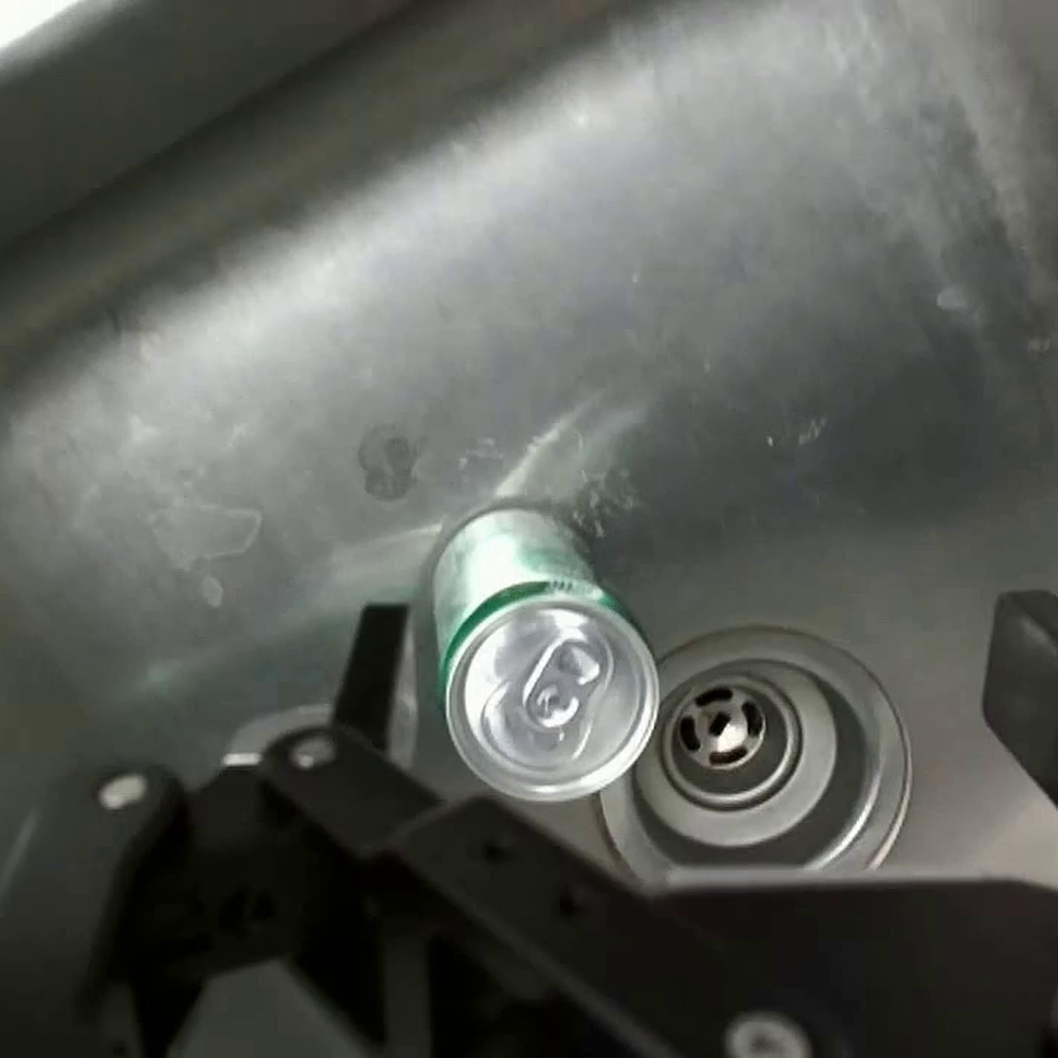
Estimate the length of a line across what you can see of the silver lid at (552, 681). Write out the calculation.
True span ~ 4.6 cm
Edge pixels: (552, 595), (552, 800)
Span in pixels = 800 - 595 = 205 px
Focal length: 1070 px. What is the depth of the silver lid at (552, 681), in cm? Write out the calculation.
Depth = focal length * true span / span in pixels = 1070 * 4.6 / 205 = 24.0 cm
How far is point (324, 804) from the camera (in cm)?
10.4
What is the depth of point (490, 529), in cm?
33.7
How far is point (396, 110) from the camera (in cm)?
33.4
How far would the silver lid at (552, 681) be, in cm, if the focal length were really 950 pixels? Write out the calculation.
Depth = focal length * true span / span in pixels = 950 * 4.6 / 205 = 21.3 cm
